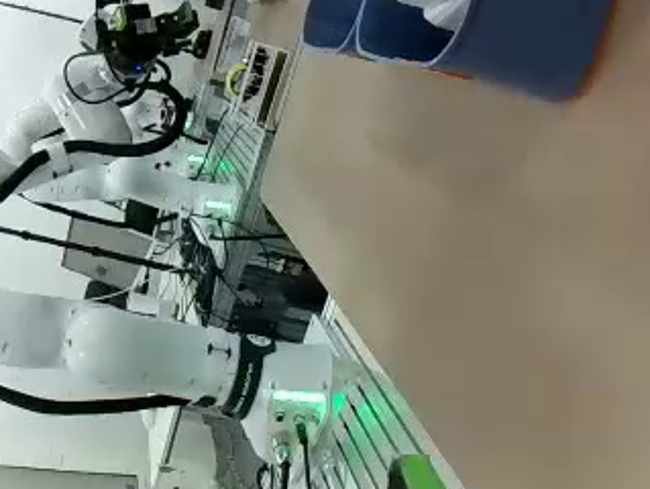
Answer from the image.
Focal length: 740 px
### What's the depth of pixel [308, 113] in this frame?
approximately 41.2 inches

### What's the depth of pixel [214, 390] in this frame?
approximately 41.6 inches

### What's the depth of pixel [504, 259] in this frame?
approximately 18.8 inches

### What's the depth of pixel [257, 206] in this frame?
approximately 88.7 inches

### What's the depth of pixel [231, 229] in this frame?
approximately 89.3 inches

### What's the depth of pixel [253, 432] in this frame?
approximately 43.1 inches

